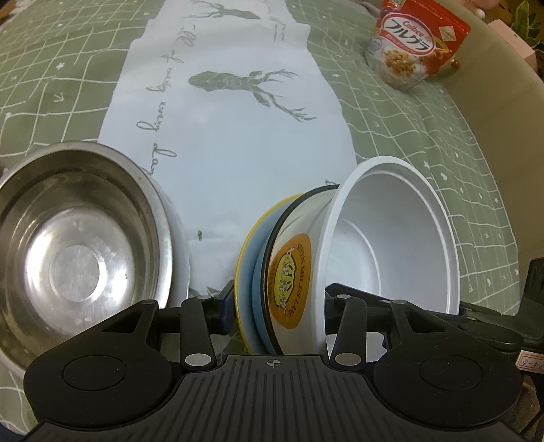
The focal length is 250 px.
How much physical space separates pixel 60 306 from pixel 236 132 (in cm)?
23.6

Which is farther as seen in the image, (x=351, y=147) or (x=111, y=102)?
(x=351, y=147)

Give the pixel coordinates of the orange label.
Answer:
(289, 282)

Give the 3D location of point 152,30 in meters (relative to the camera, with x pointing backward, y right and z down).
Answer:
(-0.266, -0.180, -0.292)

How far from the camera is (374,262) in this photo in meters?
0.191

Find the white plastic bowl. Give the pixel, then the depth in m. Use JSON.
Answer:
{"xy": [391, 245], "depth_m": 0.181}

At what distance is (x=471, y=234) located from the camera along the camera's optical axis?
13.87 inches

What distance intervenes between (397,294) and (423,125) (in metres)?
0.409

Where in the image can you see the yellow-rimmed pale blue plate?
(245, 272)

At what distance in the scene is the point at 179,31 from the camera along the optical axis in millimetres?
264

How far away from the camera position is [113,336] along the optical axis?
2.45 inches

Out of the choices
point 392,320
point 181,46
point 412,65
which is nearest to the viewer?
point 392,320

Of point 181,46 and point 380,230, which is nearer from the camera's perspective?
point 380,230

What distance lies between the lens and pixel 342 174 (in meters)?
0.284

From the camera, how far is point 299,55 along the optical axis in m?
0.371

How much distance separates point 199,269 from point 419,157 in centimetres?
32.8

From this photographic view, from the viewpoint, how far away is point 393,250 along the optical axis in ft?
0.593

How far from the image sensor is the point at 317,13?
0.523 meters

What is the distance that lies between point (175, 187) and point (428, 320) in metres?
0.208

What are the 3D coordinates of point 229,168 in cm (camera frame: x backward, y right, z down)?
(-23.7, -4.1, -5.4)
